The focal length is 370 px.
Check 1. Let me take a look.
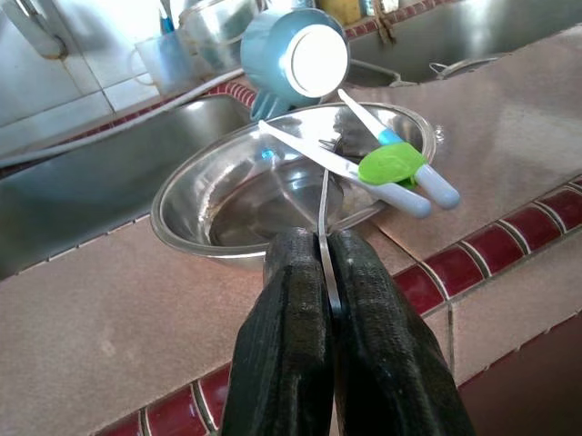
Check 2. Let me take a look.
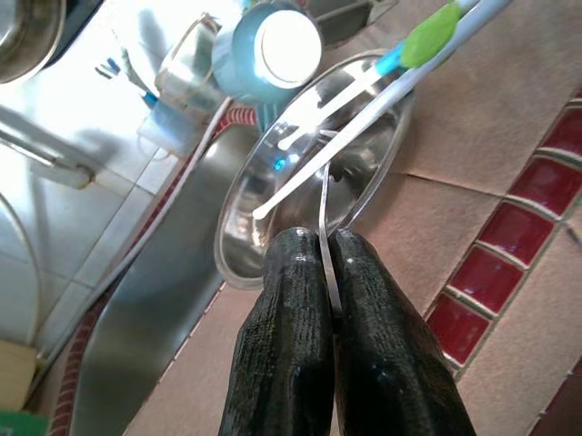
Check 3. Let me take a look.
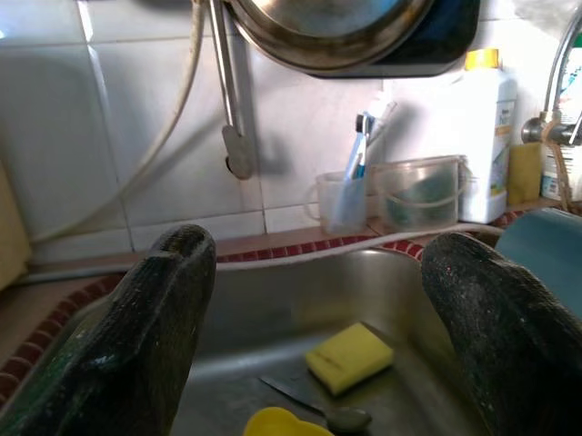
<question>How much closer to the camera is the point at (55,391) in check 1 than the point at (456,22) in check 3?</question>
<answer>321 millimeters</answer>
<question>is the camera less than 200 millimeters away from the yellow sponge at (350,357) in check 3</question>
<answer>nope</answer>
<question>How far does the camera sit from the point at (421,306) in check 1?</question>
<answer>138 millimeters</answer>
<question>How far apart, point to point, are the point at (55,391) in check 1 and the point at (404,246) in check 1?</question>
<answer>154 millimeters</answer>
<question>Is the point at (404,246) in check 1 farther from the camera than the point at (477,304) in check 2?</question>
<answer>yep</answer>
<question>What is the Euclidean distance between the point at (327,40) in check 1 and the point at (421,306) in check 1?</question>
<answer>233 millimeters</answer>
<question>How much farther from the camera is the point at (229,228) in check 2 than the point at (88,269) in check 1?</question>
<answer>43 millimeters</answer>
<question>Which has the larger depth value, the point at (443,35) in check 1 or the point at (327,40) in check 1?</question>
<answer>the point at (443,35) in check 1</answer>
